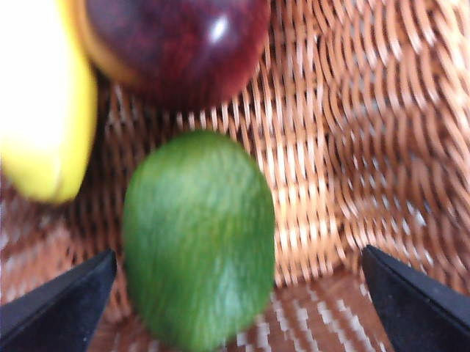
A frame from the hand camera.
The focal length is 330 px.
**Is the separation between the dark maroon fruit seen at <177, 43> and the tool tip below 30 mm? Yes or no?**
No.

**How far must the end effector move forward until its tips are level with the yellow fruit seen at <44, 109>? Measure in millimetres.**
The fingertips would draw level with the yellow fruit seen at <44, 109> after a forward move of 14 mm.

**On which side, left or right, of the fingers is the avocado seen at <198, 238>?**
To bring the tool in line with the avocado seen at <198, 238>, nudge it left.

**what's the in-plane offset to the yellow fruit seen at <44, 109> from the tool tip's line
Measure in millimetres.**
You point straight at the yellow fruit seen at <44, 109> after moving 70 mm to the left and 52 mm up.

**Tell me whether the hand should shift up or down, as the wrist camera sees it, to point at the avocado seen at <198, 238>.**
In the camera picture, the vertical way to aim at the avocado seen at <198, 238> is up.

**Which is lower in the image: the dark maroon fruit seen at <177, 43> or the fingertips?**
In the image, the fingertips appear lower than the dark maroon fruit seen at <177, 43>.

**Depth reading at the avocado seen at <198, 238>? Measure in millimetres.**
From the lens, the avocado seen at <198, 238> is about 108 mm away.

